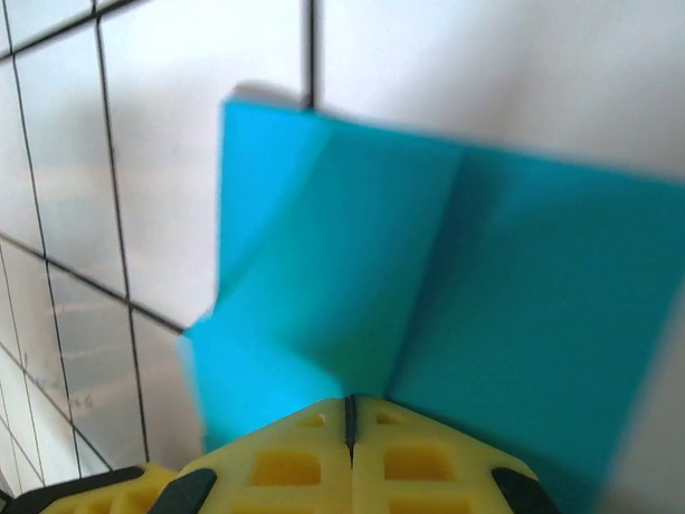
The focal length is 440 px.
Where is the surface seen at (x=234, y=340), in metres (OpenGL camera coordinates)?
(-0.030, -0.023, -0.120)

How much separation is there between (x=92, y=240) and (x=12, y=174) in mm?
110

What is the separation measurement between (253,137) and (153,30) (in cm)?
5.3

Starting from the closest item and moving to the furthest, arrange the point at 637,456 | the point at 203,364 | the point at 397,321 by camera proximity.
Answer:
1. the point at 637,456
2. the point at 397,321
3. the point at 203,364

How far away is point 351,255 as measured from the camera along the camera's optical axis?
0.087 meters

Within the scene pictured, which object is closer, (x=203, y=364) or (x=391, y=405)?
(x=391, y=405)

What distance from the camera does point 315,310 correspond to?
0.315ft

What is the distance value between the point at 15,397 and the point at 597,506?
1.421 feet

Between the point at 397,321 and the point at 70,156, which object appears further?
the point at 70,156

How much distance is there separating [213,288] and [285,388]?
0.119ft

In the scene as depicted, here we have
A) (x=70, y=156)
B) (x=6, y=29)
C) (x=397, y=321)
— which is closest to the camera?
(x=397, y=321)

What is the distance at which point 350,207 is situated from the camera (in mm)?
86

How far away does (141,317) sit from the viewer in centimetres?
16.2

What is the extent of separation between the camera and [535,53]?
6.0 cm

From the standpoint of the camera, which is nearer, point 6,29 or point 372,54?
point 372,54

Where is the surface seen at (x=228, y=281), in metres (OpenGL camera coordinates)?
(-0.030, -0.006, -0.117)

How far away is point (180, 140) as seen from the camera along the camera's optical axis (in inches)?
4.86

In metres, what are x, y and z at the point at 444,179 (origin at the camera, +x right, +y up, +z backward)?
(0.017, 0.013, -0.072)

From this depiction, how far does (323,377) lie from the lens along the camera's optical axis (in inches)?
3.88

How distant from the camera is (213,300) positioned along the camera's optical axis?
0.126m

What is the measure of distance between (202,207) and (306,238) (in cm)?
4.2

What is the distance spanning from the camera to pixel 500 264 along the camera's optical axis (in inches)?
2.71

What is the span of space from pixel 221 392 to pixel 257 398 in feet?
0.059
